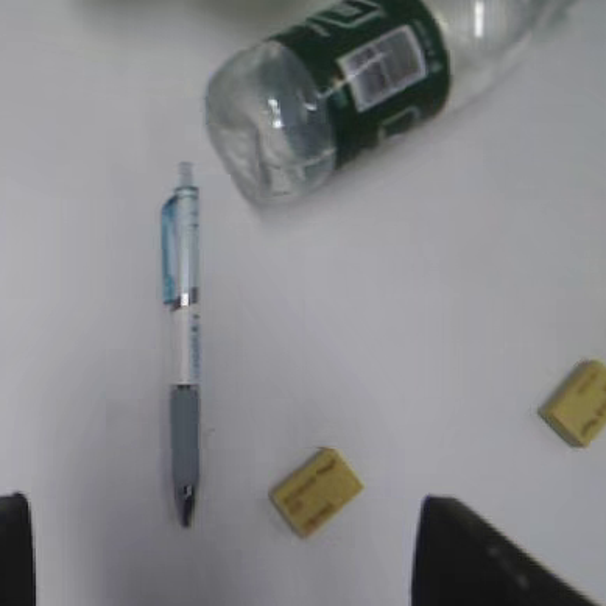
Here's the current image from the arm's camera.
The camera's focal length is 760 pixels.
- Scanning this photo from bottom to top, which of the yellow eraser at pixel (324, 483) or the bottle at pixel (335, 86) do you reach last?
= the bottle
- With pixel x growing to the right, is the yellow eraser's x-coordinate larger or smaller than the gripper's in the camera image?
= larger
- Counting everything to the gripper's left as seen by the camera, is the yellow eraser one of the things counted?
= no
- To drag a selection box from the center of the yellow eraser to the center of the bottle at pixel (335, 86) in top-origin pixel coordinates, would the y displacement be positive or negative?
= negative
